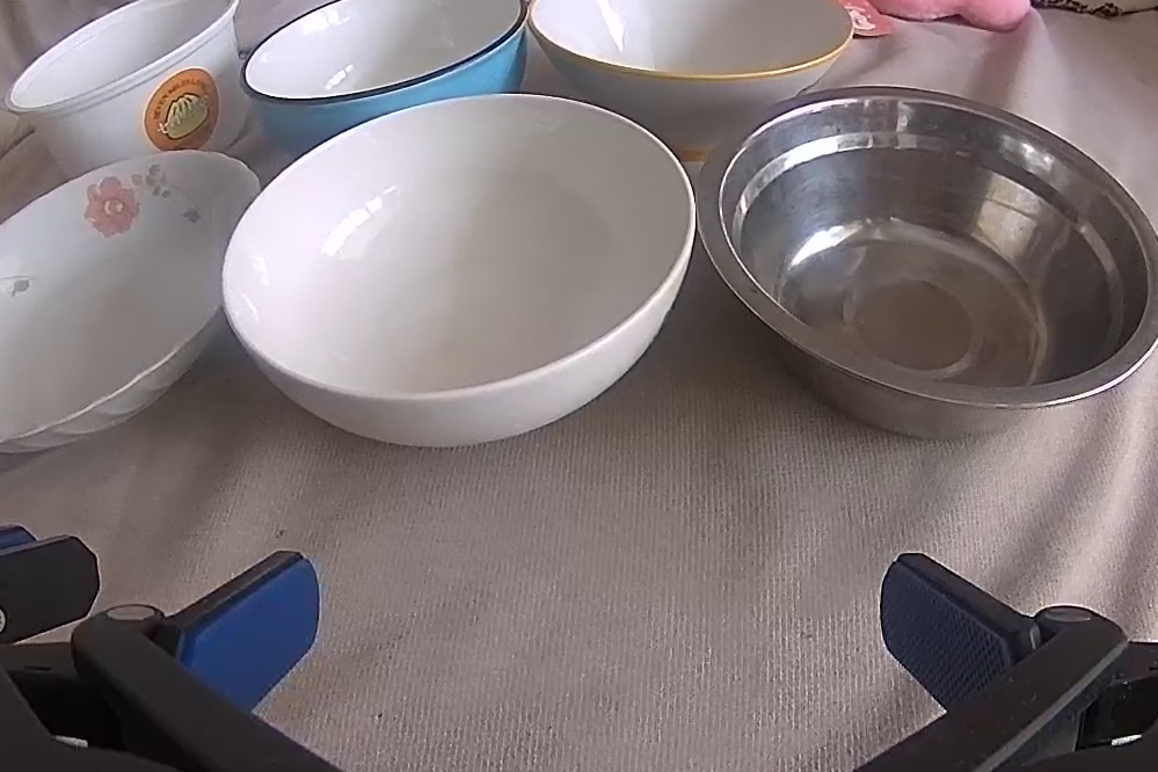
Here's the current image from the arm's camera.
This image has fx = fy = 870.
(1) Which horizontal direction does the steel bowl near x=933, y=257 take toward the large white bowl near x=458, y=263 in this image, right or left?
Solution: left
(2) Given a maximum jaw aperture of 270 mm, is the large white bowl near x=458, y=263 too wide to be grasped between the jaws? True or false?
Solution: false
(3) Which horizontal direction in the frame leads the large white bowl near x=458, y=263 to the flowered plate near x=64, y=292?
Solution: left
